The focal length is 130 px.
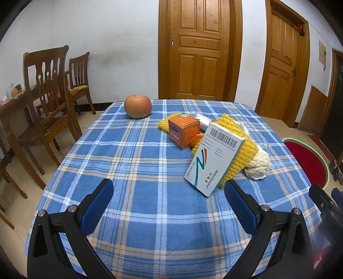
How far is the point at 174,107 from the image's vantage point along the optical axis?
414 mm

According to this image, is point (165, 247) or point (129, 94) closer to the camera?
point (165, 247)

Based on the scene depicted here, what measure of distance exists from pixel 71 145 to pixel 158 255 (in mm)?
1496

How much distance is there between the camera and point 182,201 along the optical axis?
16.5 centimetres

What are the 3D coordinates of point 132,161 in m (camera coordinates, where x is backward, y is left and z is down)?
(-0.226, 0.066, 0.034)

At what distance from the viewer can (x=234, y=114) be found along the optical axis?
385mm

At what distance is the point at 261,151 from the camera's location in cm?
17.9

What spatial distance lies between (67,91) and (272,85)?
262.3cm

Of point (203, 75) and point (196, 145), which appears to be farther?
point (203, 75)

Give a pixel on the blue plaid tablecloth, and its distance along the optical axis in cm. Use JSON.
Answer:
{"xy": [128, 162], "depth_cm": 22.2}

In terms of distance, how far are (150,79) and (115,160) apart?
4.822ft

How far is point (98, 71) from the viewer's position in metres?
1.378

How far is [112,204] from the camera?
0.512 ft

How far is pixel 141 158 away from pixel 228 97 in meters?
1.612

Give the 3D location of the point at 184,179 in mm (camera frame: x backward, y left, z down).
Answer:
(-195, -21, 57)

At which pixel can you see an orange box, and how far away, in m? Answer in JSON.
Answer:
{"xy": [184, 133], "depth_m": 0.229}

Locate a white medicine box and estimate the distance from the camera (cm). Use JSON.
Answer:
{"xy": [214, 165], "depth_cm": 15.6}

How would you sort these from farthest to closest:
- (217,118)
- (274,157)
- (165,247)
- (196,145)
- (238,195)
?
(217,118) → (274,157) → (196,145) → (165,247) → (238,195)

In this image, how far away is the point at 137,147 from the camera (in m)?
0.257

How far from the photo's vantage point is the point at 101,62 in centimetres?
130.7

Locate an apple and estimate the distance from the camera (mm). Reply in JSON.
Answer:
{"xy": [138, 105], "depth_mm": 321}
